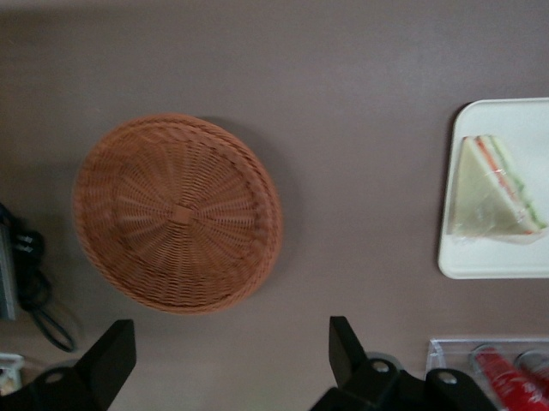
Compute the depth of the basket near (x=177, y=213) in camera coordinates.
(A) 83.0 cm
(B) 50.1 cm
B
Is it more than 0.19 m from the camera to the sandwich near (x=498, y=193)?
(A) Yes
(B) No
A
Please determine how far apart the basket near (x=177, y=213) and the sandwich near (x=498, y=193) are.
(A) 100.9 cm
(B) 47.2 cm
B
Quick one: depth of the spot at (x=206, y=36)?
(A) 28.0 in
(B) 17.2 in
B
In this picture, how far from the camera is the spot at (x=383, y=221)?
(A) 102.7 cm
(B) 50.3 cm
B
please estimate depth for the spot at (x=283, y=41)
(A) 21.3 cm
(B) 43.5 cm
B
